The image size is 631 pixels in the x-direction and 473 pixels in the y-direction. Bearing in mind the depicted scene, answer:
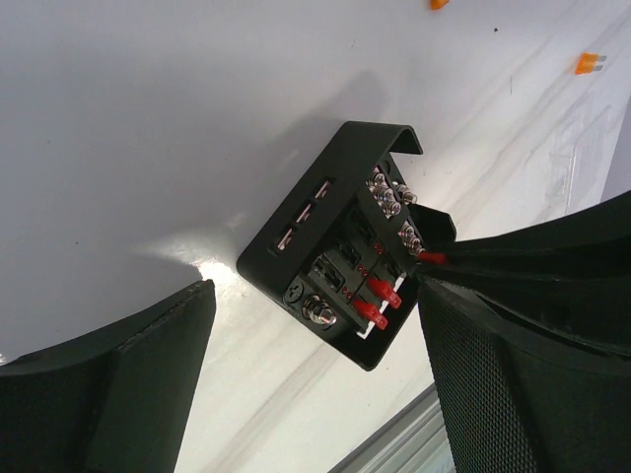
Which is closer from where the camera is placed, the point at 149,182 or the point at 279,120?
the point at 149,182

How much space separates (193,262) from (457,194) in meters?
0.20

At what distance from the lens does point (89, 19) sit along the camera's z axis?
0.10m

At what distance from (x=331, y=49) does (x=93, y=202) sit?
11.1 centimetres

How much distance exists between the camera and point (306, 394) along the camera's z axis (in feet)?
0.74

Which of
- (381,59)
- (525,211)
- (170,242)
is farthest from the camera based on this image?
(525,211)

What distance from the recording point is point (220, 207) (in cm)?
15.2

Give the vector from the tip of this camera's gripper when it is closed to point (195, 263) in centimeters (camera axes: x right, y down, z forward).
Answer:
(-4.2, -0.8, 0.2)

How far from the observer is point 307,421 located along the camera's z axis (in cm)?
23.6

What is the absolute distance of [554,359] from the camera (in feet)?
0.24

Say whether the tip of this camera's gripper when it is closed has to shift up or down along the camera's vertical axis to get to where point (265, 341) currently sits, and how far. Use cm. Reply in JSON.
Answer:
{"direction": "down", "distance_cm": 3.3}

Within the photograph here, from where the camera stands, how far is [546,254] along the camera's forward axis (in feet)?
0.46

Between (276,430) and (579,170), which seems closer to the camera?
(276,430)

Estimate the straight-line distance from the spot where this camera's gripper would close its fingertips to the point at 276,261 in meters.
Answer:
0.01

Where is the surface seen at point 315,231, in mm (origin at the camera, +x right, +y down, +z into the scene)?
(0, -3, 150)

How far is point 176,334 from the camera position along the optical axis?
112mm

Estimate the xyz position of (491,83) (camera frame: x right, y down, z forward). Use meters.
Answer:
(0.117, -0.104, 0.257)

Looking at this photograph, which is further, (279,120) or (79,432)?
(279,120)

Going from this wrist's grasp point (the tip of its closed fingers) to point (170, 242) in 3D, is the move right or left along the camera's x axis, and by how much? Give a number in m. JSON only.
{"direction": "left", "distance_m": 0.048}

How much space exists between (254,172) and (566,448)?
0.13 m

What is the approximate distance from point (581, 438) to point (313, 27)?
155 millimetres

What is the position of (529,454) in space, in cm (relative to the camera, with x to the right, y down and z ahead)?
(4.1, 4.1, 7.3)

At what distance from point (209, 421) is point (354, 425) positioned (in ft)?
0.43

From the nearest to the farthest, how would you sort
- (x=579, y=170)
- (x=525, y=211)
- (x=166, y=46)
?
(x=166, y=46) → (x=525, y=211) → (x=579, y=170)

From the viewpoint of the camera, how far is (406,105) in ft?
0.68

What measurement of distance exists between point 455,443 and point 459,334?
0.106 ft

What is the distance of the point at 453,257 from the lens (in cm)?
18.1
